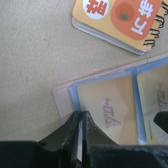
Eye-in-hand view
**Question:** How should I move, left or right, to get my gripper in line with the orange spiral-bound packet at (x=119, y=15)? Answer in a sentence.
**Answer:** Compared with the jaws, the orange spiral-bound packet at (x=119, y=15) is off to the right.

**Question:** Would the orange spiral-bound packet at (x=119, y=15) remain out ahead of the end effector after it moves 7 cm forward?
**Answer:** Nope.

**Question:** Within 1 cm, is the end effector aimed at the beige card holder at (x=62, y=101)?
**Answer:** Nope.

**Question:** At what distance from the camera does the beige card holder at (x=62, y=101) appear? Answer in a sentence.
**Answer:** The depth of the beige card holder at (x=62, y=101) is 14.6 cm.

